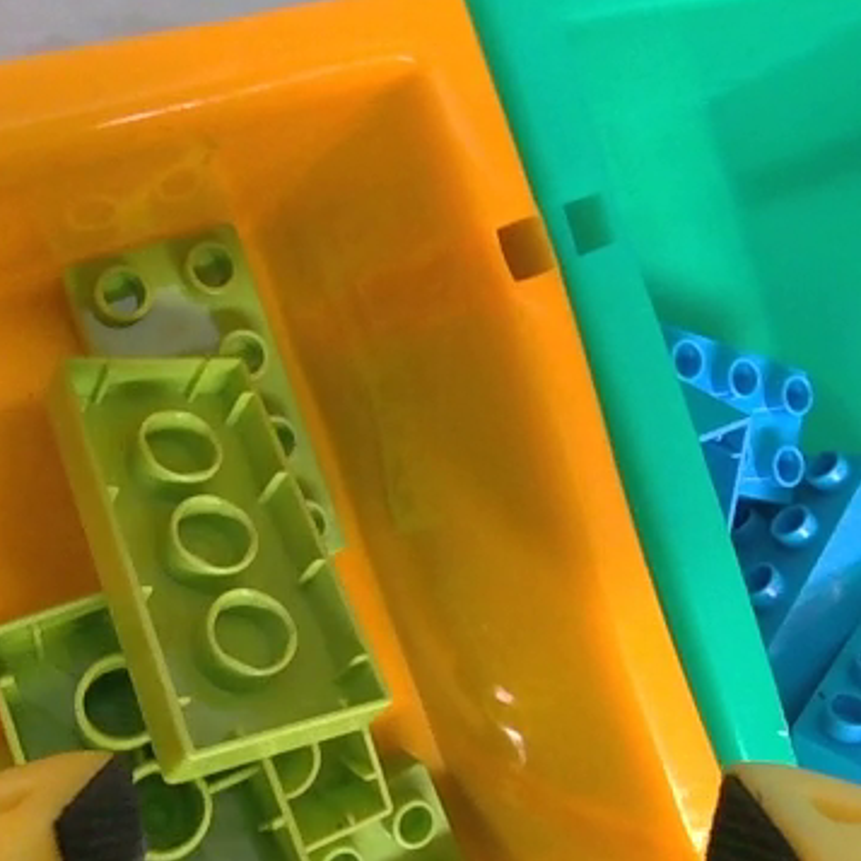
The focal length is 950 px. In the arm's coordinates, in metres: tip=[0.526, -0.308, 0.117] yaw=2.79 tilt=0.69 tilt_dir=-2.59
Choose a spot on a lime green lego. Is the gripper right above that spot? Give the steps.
Lime green lego: pixel (252, 666)
Where the gripper would land: (279, 722)
Offset right in the image ≈ -0.005 m
Offset up in the image ≈ 0.007 m
Image right, in the arm's axes = (cos(yaw), sin(yaw)) = (cos(2.79), sin(2.79)) = (-0.939, 0.344)
Image up, in the arm's axes = (-sin(yaw), cos(yaw)) = (-0.344, -0.939)
Move = offset right * image right + offset up * image up = -0.005 * (-0.939, 0.344) + 0.007 * (-0.344, -0.939) = (0.002, -0.008) m
Goal = tip + move = (0.526, -0.308) + (0.002, -0.008) = (0.528, -0.316) m
Length of the move = sqrt(0.002^2 + (-0.008)^2) = 0.008 m
Lined up (within 0.02 m)? 0.008 < 0.02, so yes
